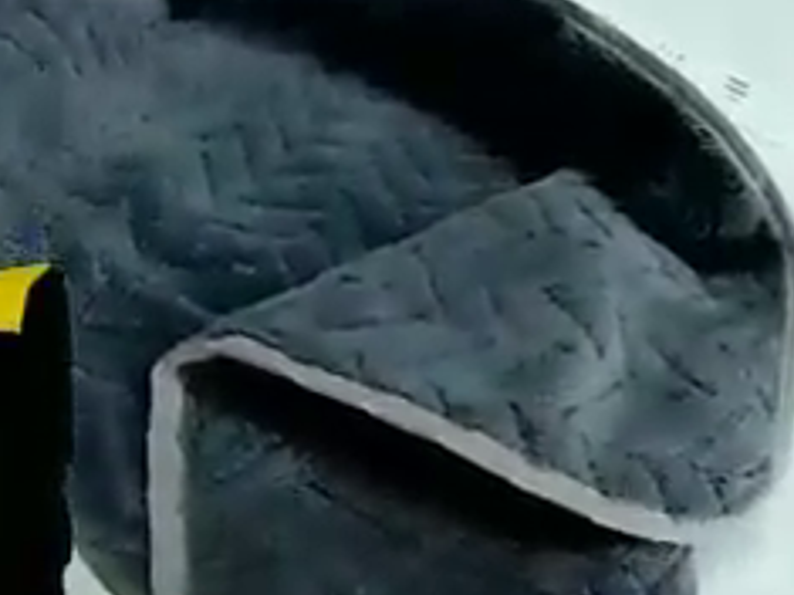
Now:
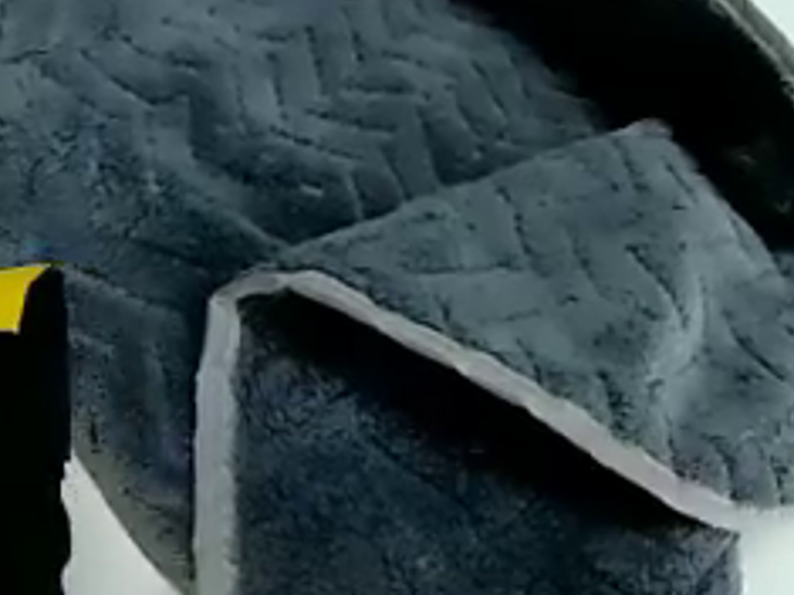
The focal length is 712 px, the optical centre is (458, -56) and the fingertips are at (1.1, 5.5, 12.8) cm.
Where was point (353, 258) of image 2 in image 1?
[272, 322]
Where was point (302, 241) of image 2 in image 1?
[233, 311]
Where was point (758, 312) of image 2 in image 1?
[687, 333]
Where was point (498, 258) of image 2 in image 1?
[413, 310]
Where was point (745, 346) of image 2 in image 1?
[674, 367]
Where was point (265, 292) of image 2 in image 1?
[199, 359]
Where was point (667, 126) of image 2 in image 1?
[582, 173]
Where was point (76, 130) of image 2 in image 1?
[26, 232]
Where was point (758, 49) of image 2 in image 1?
[653, 87]
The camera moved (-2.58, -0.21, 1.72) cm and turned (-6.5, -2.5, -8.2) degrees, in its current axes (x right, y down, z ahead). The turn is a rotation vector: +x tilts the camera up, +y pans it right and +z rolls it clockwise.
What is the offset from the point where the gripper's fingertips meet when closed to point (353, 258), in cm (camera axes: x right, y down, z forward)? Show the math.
Match in image 1: (272, 322)
Lens distortion: too large to triangulate
Depth: about 14.6 cm
Right of the camera: about -2.3 cm
Down from the camera: about 7.0 cm
Offset = (right, down, depth) - fingertips = (-2.3, 7.0, 14.6) - (1.1, 5.5, 12.8) = (-3.4, 1.5, 1.8) cm
Between the fingers? no
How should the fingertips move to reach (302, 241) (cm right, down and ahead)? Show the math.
Match in image 1: (233, 311)
Lens distortion: too large to triangulate
Depth: about 16.6 cm
Right of the camera: about -3.9 cm
Down from the camera: about 7.5 cm
Offset = (right, down, depth) - fingertips = (-3.9, 7.5, 16.6) - (1.1, 5.5, 12.8) = (-5.0, 2.0, 3.8) cm
Between the fingers? no
